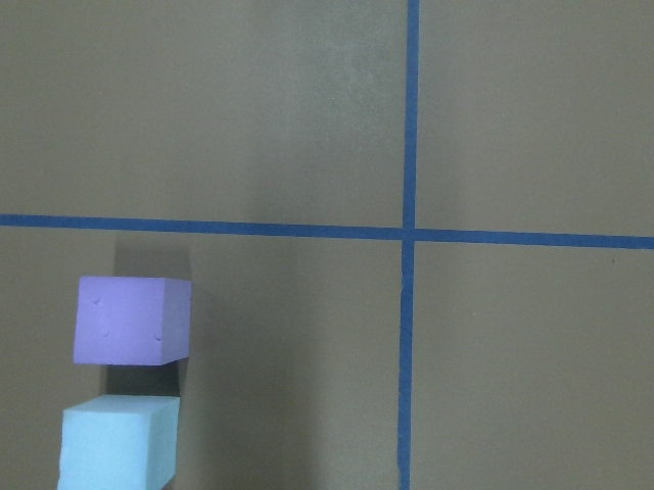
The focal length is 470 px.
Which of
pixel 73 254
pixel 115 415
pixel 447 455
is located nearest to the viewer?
pixel 115 415

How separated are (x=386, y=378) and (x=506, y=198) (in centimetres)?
17.6

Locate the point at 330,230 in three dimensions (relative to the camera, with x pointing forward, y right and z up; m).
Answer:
(0.390, 0.003, 0.011)

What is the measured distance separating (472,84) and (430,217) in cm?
12.2

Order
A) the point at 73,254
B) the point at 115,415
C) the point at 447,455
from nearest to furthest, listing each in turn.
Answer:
the point at 115,415
the point at 447,455
the point at 73,254

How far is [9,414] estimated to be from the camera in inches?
14.92

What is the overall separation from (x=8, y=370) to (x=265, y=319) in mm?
214

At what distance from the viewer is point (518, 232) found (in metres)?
0.385

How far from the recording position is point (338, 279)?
15.14 inches

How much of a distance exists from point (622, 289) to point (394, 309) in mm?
184

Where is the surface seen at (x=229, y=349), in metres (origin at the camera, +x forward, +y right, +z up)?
(0.380, -0.079, -0.086)

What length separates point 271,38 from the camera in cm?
41.1

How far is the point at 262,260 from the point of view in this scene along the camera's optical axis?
38.8 centimetres

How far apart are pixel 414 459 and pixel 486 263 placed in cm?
16.5

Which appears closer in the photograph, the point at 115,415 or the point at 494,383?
the point at 115,415

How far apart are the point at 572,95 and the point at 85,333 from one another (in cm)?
42.5

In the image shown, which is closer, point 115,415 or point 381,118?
point 115,415

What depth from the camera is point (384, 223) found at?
389mm

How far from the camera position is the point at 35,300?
0.389 meters

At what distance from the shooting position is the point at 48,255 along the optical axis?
394 millimetres

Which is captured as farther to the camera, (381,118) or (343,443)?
(381,118)

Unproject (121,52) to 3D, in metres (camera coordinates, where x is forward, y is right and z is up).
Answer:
(0.413, -0.181, 0.168)

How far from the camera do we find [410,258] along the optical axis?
1.263 feet
